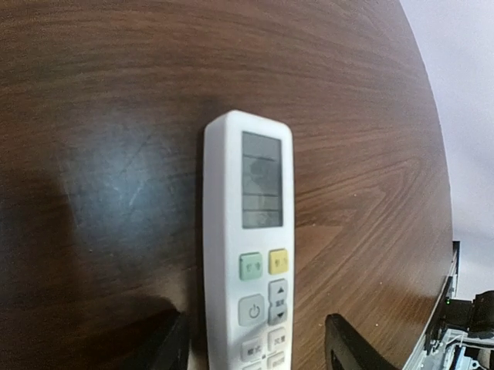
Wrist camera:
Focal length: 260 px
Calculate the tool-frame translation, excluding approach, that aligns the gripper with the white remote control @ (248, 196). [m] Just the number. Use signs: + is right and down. (-0.003, -0.045)
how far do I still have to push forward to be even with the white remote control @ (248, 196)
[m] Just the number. 0.024
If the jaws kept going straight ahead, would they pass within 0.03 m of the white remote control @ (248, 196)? Nope
